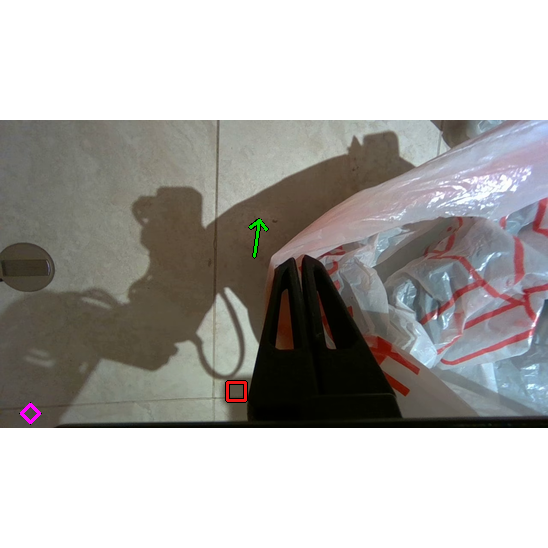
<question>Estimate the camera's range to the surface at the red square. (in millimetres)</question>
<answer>about 398 mm</answer>
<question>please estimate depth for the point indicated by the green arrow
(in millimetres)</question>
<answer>about 365 mm</answer>
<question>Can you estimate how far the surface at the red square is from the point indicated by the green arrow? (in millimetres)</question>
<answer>about 241 mm</answer>
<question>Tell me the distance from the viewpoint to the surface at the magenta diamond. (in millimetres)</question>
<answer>about 363 mm</answer>
